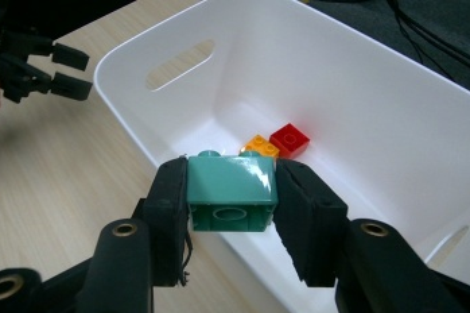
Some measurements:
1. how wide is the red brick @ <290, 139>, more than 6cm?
No
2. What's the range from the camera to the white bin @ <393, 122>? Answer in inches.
9.4in
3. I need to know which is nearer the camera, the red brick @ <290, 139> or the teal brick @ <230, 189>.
The teal brick
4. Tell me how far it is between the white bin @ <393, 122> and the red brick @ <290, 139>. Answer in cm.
10.5cm
